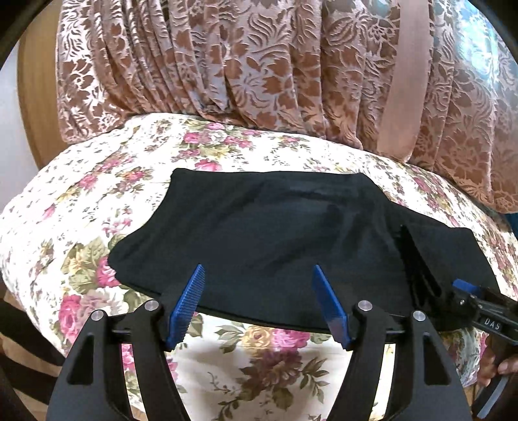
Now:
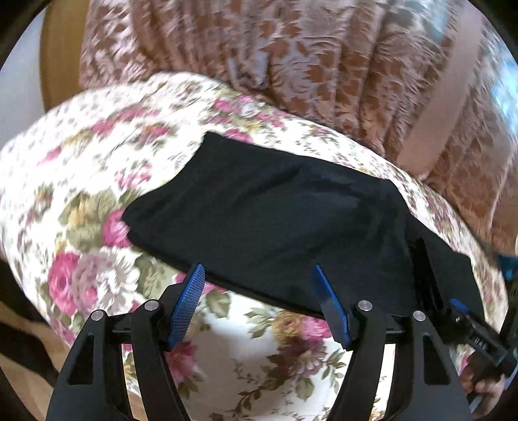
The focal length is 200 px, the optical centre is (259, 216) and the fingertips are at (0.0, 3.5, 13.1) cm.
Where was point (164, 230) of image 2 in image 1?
[146, 265]
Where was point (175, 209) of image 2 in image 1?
[154, 244]
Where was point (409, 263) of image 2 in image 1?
[395, 256]
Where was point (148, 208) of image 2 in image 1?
[131, 248]
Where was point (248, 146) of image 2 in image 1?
[215, 174]
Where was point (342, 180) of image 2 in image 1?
[309, 187]
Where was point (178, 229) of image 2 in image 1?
[158, 262]
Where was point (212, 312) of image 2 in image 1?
[188, 332]
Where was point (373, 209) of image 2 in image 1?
[344, 208]
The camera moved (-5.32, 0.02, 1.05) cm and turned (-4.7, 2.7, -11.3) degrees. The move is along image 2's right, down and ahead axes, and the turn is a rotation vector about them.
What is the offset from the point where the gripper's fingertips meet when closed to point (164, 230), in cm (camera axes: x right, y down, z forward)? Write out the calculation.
Same point in image 1: (146, 265)
Lens distortion: too large to triangulate
Depth by eye: about 16.6 cm
Right of the camera: about -8.5 cm
Down from the camera: about 1.3 cm
From the fingertips = (right, down, depth) - fingertips = (-8.5, 1.3, 16.6) - (0.0, 3.5, 13.1) = (-8.5, -2.2, 3.5) cm
Is that point where the fingertips would close? no
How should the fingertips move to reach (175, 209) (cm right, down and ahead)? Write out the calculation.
Same point in image 1: (154, 244)
Lens distortion: too large to triangulate
Depth by eye: about 18.7 cm
Right of the camera: about -8.3 cm
Down from the camera: about -0.7 cm
From the fingertips = (right, down, depth) - fingertips = (-8.3, -0.7, 18.7) - (0.0, 3.5, 13.1) = (-8.3, -4.2, 5.6) cm
Is that point where the fingertips would close? no
